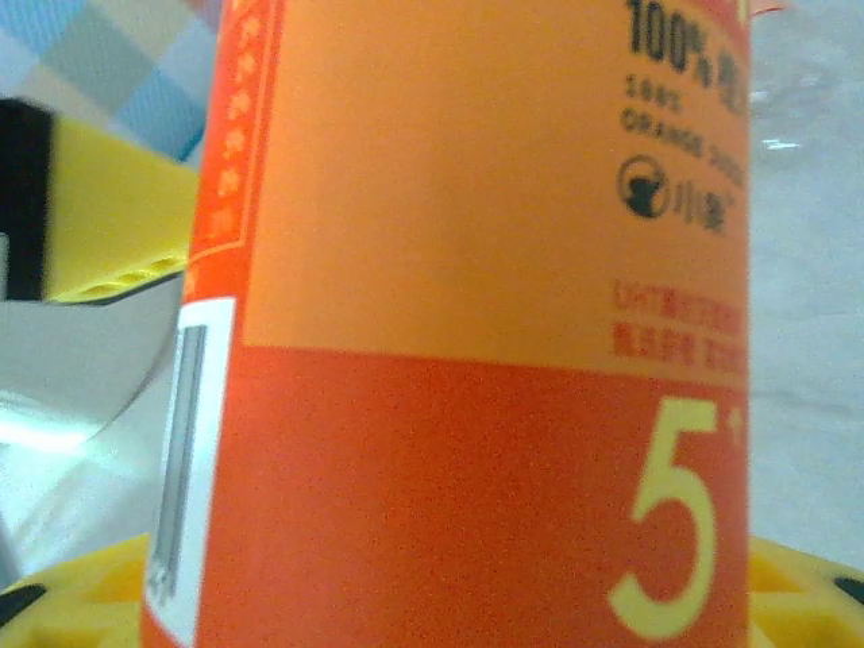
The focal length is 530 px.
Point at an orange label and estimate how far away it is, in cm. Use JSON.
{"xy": [473, 222], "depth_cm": 5.0}
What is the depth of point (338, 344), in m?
0.049
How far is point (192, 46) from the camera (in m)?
0.688
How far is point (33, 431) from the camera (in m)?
0.445
